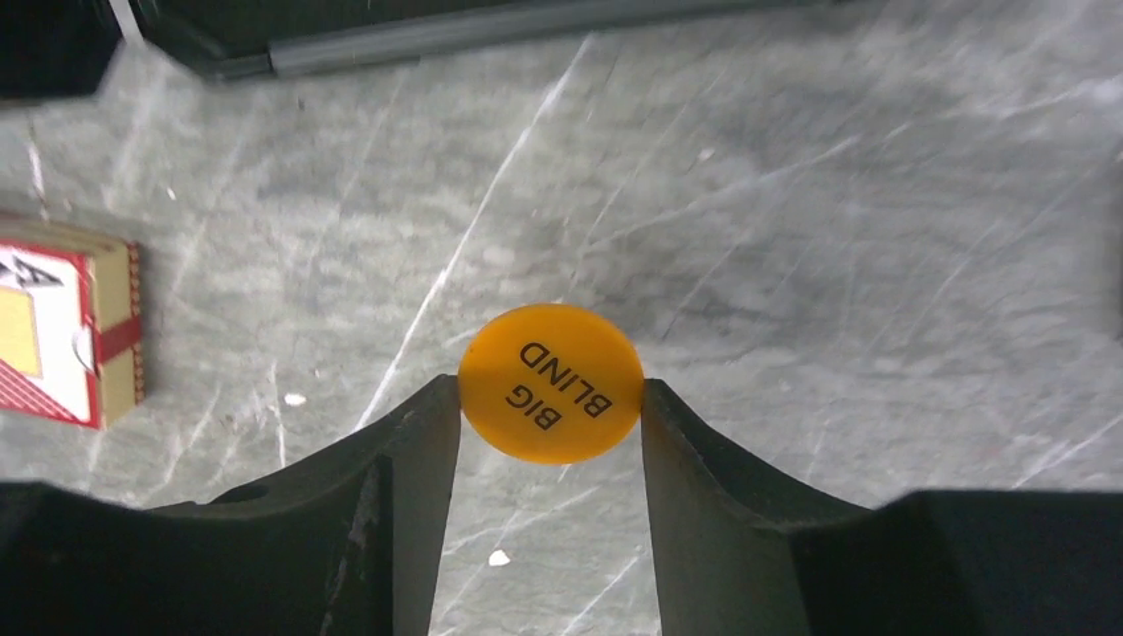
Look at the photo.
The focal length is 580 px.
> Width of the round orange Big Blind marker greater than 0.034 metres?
yes
